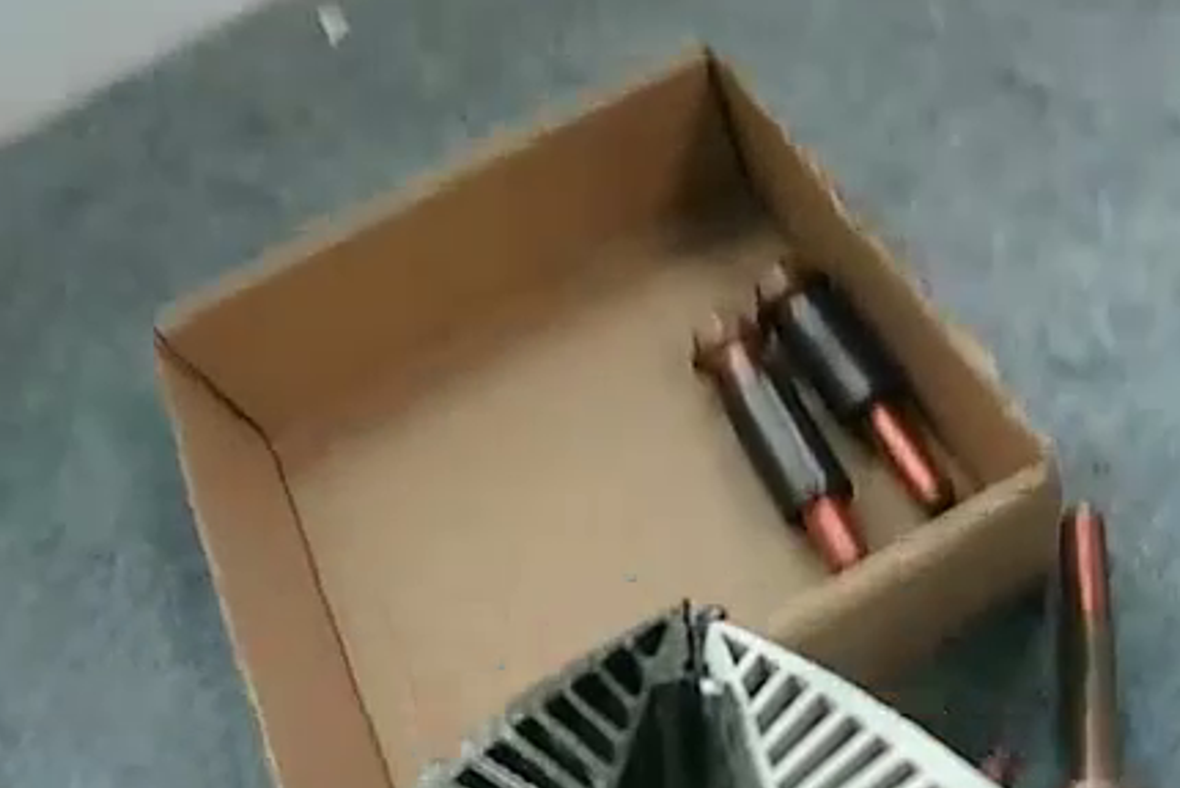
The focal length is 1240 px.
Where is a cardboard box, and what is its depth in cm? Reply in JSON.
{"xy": [459, 457], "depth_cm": 31.5}
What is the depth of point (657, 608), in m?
0.282
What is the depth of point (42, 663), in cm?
31.3
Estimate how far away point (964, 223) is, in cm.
32.3
